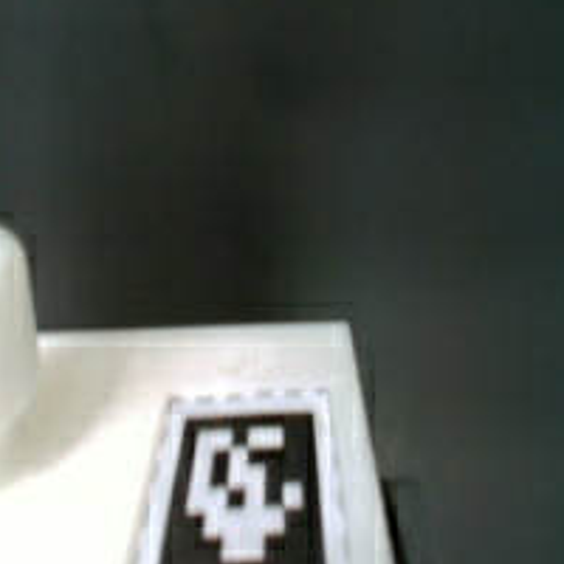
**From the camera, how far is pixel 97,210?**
Estimated at 5.1 in.

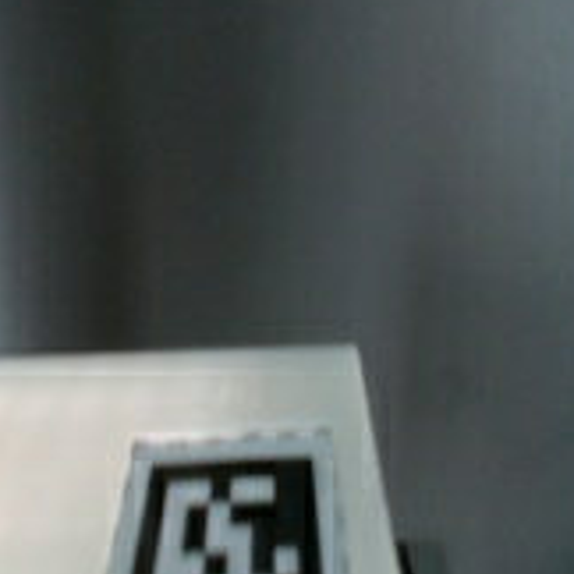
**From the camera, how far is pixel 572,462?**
Estimated at 6.7 in.

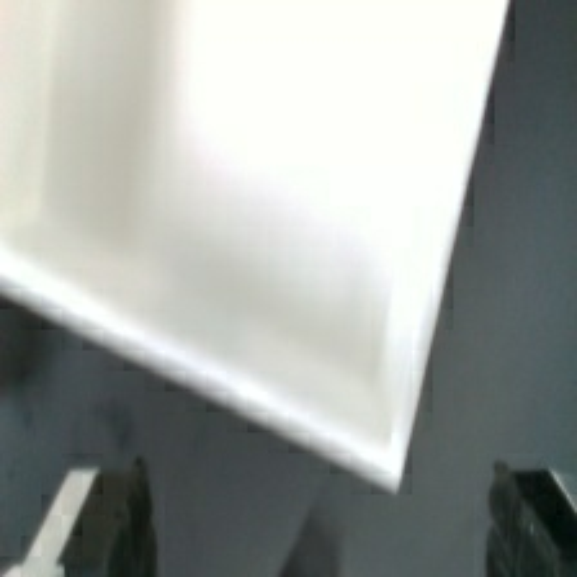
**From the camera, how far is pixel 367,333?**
Estimated at 9.0 in.

